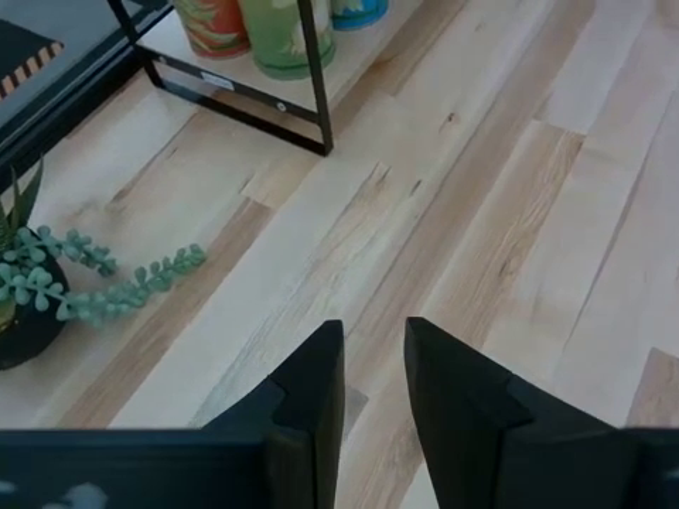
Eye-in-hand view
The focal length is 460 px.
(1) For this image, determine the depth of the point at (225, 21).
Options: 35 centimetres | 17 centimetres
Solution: 35 centimetres
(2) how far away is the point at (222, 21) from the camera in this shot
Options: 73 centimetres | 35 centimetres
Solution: 35 centimetres
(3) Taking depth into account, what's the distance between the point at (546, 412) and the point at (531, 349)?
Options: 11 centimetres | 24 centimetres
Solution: 24 centimetres
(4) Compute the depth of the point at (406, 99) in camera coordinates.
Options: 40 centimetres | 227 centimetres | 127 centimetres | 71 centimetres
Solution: 40 centimetres
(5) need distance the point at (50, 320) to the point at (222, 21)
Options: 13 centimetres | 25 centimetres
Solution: 25 centimetres
